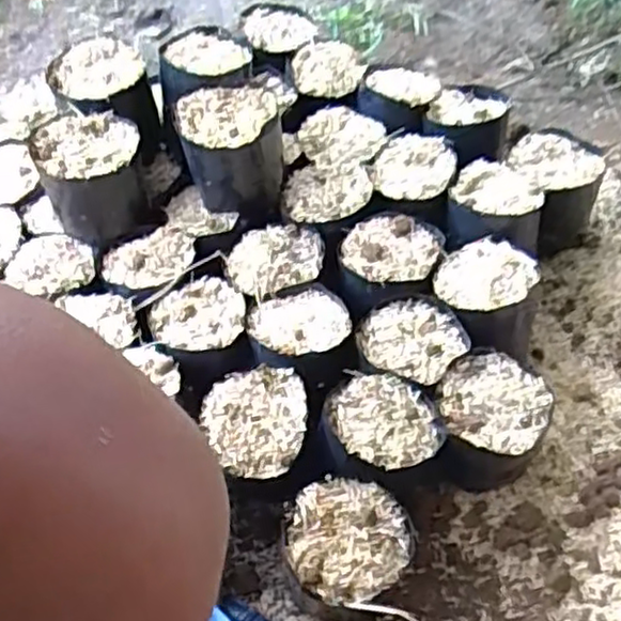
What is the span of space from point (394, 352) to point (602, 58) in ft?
2.254

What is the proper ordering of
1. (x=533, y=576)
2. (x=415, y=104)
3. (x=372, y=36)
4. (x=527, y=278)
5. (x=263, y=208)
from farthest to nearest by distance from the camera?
1. (x=372, y=36)
2. (x=415, y=104)
3. (x=263, y=208)
4. (x=527, y=278)
5. (x=533, y=576)

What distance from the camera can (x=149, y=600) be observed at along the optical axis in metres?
0.186

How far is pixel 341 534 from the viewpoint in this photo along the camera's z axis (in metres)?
0.541

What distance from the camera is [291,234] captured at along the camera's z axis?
2.426 feet

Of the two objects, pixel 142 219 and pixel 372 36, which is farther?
pixel 372 36

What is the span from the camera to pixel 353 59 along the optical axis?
0.891 m

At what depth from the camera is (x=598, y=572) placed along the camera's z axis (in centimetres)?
60.3

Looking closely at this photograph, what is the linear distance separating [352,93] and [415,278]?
27.5 centimetres

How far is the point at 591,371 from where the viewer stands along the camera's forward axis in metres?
0.746

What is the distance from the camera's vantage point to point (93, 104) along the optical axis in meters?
0.711

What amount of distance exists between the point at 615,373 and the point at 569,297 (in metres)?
0.097

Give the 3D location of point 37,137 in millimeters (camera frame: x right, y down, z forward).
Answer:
(-253, -161, 693)

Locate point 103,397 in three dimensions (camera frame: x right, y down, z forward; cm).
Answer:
(-5.1, 2.1, 18.4)

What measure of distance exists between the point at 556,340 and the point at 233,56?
1.438 feet

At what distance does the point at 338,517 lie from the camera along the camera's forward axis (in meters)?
0.546

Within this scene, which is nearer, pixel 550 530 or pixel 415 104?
pixel 550 530

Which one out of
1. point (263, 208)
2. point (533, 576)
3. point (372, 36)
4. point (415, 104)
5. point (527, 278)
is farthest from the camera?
point (372, 36)

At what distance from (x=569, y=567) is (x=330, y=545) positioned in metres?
0.218

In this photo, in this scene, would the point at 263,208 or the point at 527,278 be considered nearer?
the point at 527,278

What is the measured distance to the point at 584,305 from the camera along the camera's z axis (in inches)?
31.26

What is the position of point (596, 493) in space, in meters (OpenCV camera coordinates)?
(0.247, 0.158, 0.651)

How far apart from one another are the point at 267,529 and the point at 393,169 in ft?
1.261
